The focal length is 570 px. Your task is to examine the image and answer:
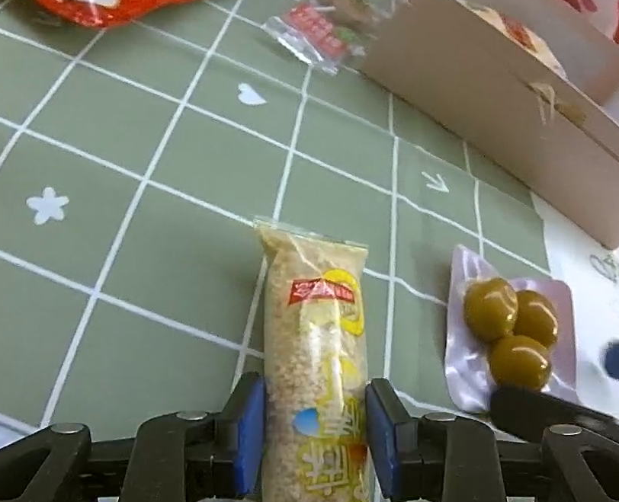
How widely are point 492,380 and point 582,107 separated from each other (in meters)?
0.167

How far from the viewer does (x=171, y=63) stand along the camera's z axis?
0.785 ft

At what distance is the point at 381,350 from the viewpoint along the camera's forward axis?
20.1 cm

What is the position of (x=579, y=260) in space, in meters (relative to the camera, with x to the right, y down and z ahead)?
(0.154, 0.005, 0.301)

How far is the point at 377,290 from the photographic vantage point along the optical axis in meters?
0.217

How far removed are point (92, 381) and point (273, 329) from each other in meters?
0.054

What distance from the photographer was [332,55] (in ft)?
1.000

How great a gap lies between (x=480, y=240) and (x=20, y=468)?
230 mm

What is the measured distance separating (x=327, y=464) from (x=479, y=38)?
23.9cm

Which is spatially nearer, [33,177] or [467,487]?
[467,487]

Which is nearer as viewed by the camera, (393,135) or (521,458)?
(521,458)

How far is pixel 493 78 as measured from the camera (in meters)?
0.290

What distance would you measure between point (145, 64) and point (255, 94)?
52mm

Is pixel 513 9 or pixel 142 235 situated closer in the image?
pixel 142 235

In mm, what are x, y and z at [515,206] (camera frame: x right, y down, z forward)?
(113, -24, 299)

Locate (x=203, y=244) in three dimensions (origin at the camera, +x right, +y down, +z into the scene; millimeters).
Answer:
(-36, -2, 193)

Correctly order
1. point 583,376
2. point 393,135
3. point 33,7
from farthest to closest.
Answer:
point 393,135 → point 583,376 → point 33,7

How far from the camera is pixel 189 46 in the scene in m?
0.253

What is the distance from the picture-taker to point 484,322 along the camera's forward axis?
21.7cm

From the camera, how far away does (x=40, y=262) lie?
162mm

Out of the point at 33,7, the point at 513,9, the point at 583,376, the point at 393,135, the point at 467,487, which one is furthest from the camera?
the point at 513,9

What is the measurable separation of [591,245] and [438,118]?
4.79 inches

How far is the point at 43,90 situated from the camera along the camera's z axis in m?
0.198
